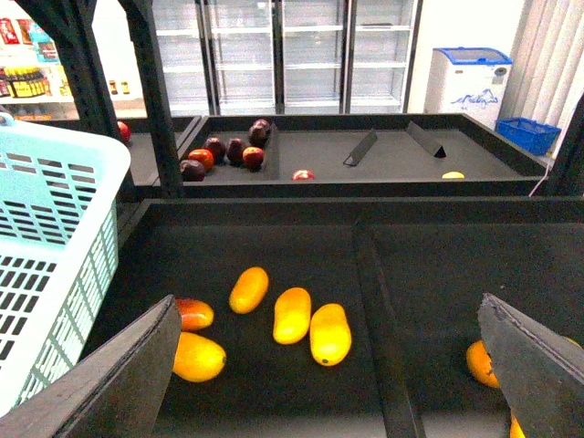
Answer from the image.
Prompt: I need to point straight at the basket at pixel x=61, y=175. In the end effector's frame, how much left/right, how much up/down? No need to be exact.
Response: 0.26 meters left and 0.08 meters down

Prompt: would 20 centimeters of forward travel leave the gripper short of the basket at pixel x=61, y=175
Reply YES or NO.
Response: YES

